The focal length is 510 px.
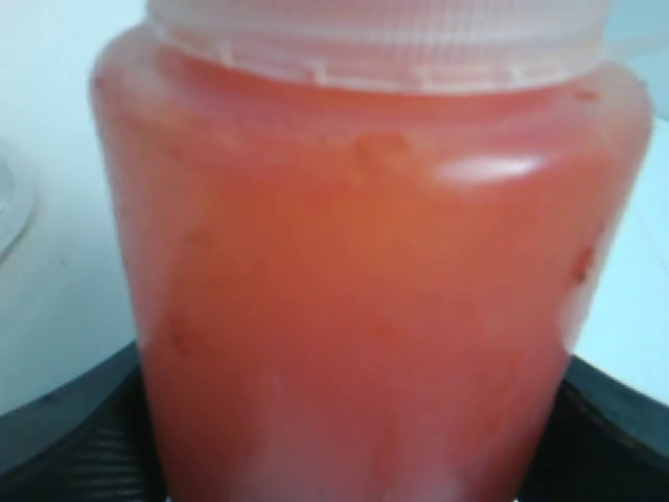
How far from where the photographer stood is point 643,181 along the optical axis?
285mm

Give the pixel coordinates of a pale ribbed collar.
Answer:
(376,43)

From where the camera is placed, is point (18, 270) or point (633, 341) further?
point (633, 341)

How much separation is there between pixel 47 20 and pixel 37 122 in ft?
0.19

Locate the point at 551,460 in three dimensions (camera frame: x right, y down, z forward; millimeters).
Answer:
(37, 39, 88)

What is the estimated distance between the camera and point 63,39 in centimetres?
23.6

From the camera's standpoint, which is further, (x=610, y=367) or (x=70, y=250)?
(x=610, y=367)

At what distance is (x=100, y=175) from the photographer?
21.2 cm

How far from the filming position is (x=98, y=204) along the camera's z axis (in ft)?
0.68

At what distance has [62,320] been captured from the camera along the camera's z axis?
7.25 inches

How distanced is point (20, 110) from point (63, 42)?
1.62 inches

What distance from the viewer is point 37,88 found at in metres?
0.22

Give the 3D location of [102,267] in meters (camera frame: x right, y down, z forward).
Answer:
(-0.087, 0.014, 0.196)

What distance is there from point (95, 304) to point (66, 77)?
0.348 ft

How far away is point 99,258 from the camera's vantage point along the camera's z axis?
0.646 ft

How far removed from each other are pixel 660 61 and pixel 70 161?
0.31 meters

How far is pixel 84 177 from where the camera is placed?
210 millimetres
